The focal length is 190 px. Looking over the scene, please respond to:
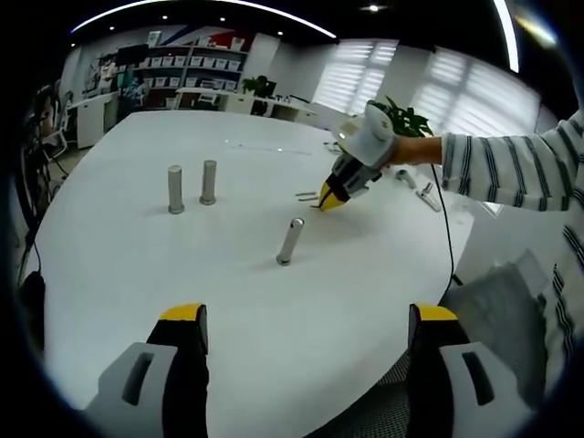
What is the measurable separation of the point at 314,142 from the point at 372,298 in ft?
2.471

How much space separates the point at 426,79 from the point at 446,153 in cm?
287.6

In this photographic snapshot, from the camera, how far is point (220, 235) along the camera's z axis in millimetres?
231

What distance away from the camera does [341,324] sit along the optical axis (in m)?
0.191

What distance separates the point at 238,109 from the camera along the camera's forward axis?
2386 mm

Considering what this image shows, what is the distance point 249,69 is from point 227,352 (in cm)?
554.0

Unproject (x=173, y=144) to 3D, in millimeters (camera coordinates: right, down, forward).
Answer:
(-343, -205, 390)

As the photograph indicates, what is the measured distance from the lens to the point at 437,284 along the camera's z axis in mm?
310

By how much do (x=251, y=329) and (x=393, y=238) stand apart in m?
0.335

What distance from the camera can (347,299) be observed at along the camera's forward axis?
22.1cm

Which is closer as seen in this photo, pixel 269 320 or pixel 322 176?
pixel 269 320

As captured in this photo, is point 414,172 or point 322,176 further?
point 414,172

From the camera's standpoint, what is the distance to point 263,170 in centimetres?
41.9

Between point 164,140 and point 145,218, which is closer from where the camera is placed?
point 145,218

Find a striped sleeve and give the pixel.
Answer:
(511,168)

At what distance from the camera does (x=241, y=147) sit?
49.8cm

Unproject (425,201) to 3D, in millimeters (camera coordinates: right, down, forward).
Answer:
(562, -103, 779)

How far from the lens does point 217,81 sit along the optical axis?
3.447 meters
